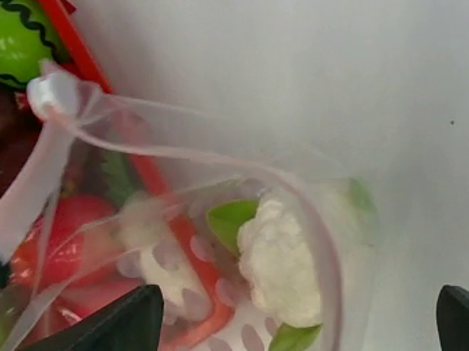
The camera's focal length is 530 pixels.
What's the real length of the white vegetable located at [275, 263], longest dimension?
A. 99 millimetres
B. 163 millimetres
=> A
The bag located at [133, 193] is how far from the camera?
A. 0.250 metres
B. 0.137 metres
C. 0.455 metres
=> C
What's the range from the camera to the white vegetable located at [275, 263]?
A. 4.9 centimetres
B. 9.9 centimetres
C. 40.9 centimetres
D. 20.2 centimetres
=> C
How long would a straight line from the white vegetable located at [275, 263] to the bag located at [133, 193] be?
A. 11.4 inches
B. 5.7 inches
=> B
